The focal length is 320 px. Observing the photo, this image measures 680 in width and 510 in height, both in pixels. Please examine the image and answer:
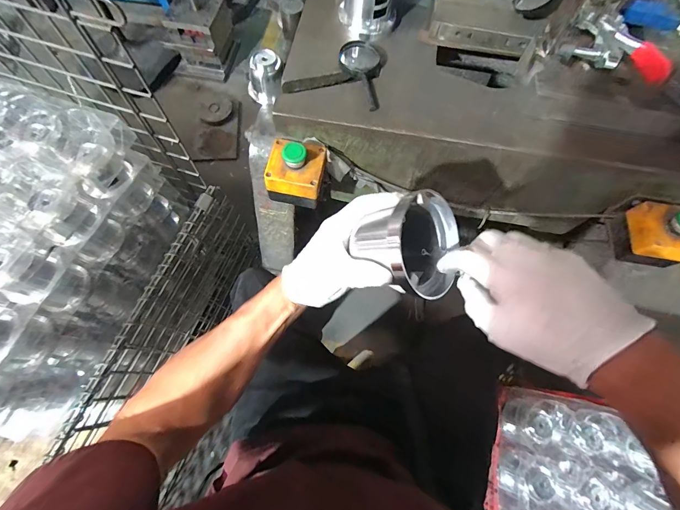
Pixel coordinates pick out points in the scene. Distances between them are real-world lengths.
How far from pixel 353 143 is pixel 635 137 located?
37.1 cm

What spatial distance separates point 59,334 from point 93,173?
0.299 m

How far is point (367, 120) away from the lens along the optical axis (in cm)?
43.5

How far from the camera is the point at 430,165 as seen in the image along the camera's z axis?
492mm

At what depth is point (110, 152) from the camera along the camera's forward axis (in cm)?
56.0

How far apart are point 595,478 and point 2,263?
3.777 feet

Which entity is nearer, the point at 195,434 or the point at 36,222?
the point at 195,434

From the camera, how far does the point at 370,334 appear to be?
1.131 metres

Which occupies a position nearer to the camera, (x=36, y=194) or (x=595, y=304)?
(x=595, y=304)

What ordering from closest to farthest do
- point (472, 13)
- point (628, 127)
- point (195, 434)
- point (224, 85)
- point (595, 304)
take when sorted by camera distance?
point (595, 304) → point (195, 434) → point (628, 127) → point (472, 13) → point (224, 85)

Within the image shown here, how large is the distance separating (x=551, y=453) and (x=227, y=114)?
156.3 centimetres

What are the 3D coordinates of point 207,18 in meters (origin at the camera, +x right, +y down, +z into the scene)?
(-0.541, -0.970, 1.274)

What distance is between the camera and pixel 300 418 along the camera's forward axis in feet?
1.443

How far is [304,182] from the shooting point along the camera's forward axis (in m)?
0.446

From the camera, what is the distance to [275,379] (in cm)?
50.1

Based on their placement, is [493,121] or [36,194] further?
[36,194]

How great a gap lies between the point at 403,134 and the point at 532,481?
0.727 m

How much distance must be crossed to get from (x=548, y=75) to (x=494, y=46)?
114 millimetres

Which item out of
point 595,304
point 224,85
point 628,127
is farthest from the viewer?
point 224,85

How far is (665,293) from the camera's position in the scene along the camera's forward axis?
4.091ft

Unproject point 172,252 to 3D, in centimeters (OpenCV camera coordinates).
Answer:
(-34.9, -0.5, 65.9)

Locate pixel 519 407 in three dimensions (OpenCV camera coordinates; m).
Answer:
(0.392, 0.332, 0.698)

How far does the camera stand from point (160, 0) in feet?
4.894
